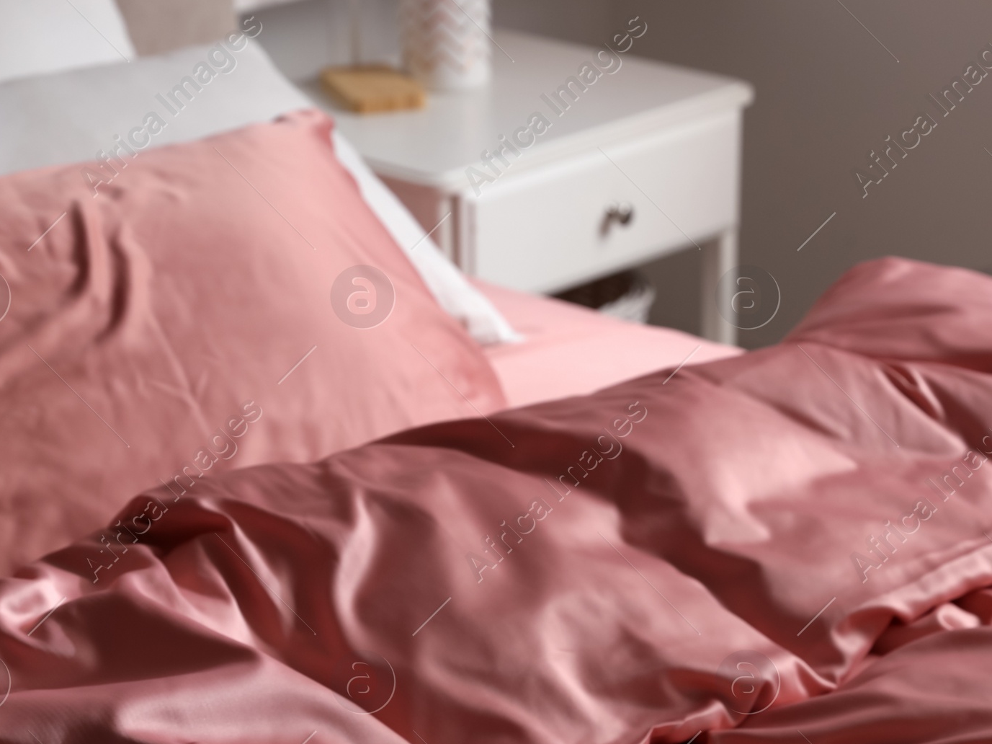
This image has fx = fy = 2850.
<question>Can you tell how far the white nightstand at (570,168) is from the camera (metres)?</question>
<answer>2.81 metres</answer>
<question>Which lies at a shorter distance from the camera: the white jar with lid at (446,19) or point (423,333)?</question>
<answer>point (423,333)</answer>
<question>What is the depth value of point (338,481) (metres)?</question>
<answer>1.87 metres</answer>
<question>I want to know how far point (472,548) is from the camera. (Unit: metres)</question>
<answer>1.82 metres</answer>
